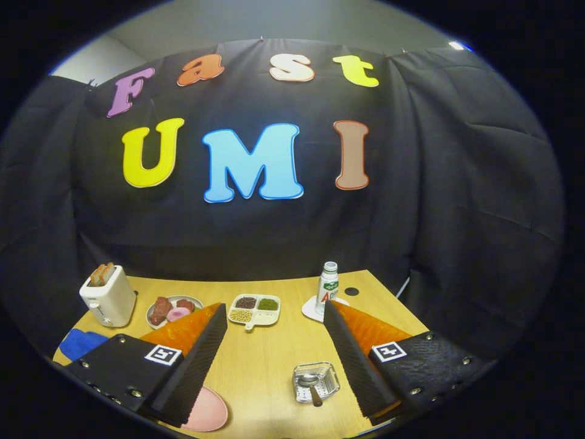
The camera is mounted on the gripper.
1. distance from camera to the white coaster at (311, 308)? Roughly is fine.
about 55 cm
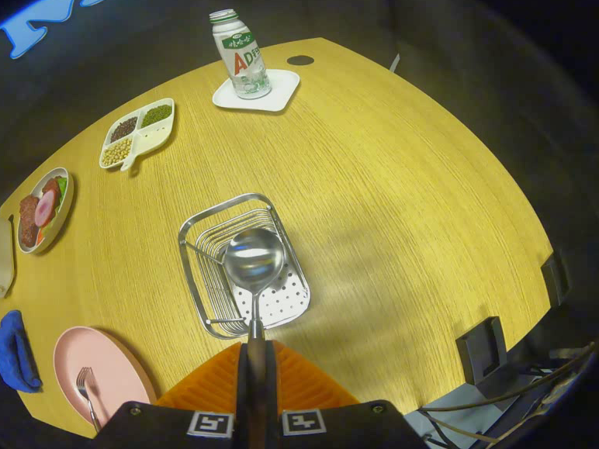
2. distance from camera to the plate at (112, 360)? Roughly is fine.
about 19 cm
